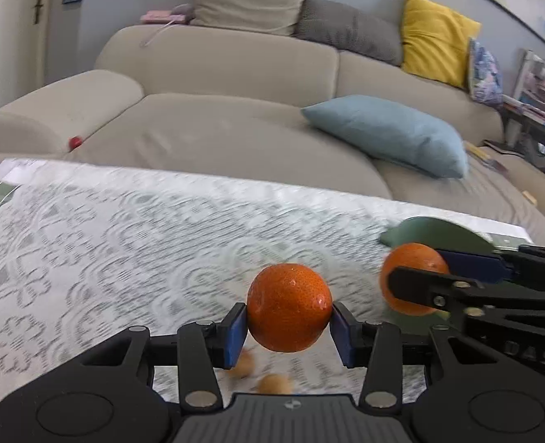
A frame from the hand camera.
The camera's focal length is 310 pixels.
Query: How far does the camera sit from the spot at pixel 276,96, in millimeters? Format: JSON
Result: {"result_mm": 1112}
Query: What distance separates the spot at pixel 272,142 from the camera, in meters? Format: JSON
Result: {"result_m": 0.674}
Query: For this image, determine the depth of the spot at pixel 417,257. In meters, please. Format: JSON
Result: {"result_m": 0.165}
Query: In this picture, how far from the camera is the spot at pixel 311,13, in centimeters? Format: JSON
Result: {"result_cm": 107.1}
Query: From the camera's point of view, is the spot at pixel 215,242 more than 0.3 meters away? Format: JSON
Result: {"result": true}
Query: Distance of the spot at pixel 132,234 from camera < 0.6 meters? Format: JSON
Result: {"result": true}
